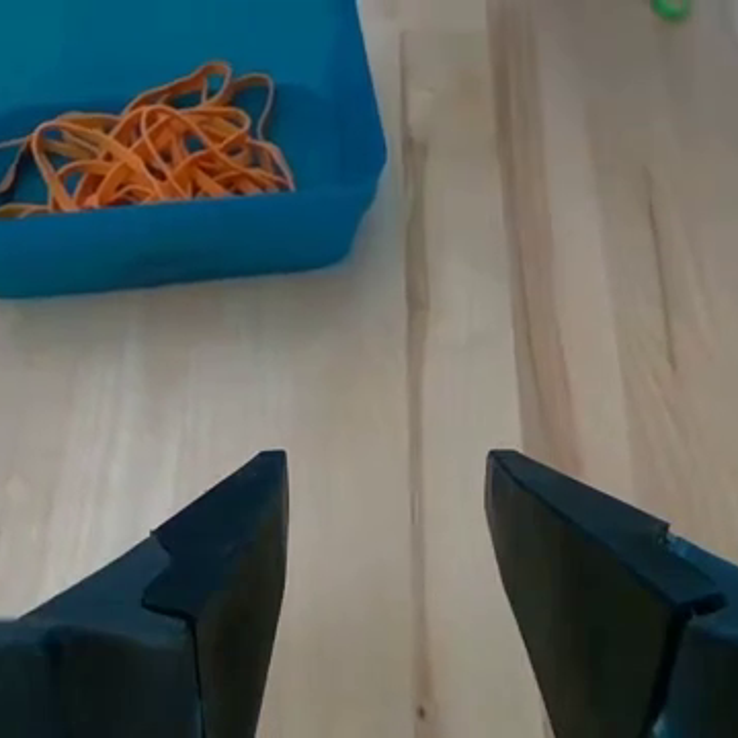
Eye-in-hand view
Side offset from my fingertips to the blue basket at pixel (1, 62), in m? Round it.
left: 0.16 meters
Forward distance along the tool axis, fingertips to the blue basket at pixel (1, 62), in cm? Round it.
24 centimeters
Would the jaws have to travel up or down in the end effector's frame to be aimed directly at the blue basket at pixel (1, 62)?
up
